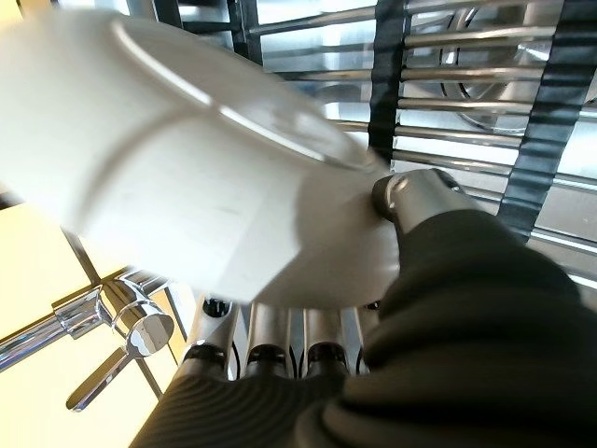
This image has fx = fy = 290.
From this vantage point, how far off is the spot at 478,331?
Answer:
Somewhere near 46 millimeters.
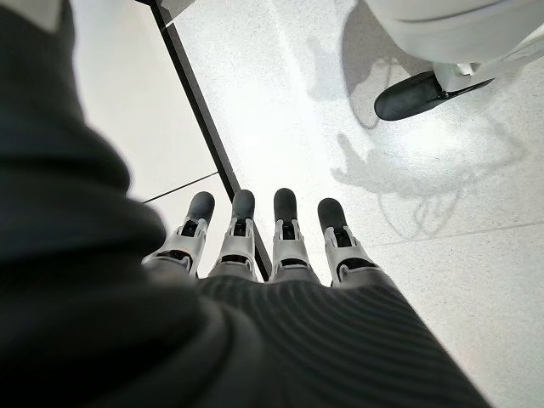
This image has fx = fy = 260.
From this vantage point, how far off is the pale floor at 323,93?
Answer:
Somewhere near 596 millimeters.
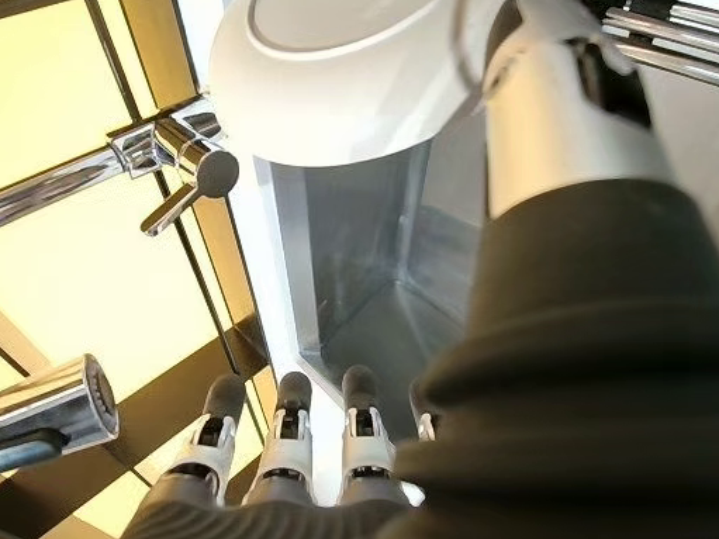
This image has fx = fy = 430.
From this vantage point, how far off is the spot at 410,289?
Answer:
Somewhere near 733 millimeters.
